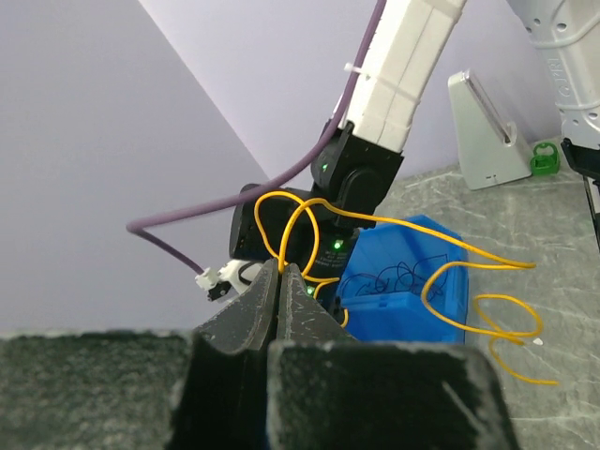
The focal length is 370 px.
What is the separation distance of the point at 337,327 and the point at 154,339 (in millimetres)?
55

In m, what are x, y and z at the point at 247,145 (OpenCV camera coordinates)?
(-0.142, -0.224, 1.011)

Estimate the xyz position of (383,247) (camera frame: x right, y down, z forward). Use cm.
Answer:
(13.5, 3.3, 58.1)

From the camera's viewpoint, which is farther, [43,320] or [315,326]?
[43,320]

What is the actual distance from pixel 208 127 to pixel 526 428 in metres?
0.853

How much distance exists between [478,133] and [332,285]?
16.54 inches

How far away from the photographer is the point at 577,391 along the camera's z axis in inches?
14.40

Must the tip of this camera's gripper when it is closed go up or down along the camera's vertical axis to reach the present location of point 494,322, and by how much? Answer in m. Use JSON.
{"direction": "down", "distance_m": 0.105}

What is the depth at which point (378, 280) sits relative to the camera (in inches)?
24.66

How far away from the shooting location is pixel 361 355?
33 mm

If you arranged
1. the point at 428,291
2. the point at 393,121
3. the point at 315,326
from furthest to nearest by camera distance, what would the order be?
1. the point at 428,291
2. the point at 393,121
3. the point at 315,326

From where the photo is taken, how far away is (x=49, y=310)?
0.598m

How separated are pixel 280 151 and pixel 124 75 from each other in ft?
1.318

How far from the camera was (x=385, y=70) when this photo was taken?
28.9cm

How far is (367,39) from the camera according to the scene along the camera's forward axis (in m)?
0.309

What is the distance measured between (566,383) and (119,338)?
1.556 feet

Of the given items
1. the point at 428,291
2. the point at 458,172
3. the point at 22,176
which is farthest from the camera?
the point at 458,172

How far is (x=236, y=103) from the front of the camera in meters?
0.925

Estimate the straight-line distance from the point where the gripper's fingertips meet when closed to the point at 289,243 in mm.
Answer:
188

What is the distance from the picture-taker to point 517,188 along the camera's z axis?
617 millimetres

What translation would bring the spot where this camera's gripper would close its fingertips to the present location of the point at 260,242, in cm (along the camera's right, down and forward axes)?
(-2.8, -0.4, 17.7)

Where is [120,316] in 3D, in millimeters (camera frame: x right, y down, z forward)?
(-334, 167, 683)

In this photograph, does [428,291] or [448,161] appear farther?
[448,161]

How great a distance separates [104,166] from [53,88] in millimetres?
158

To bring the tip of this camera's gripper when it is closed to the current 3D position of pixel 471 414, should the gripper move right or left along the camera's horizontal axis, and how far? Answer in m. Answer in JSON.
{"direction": "right", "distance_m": 0.020}

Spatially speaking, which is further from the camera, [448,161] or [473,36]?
[448,161]

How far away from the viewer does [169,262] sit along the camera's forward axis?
77.9 cm
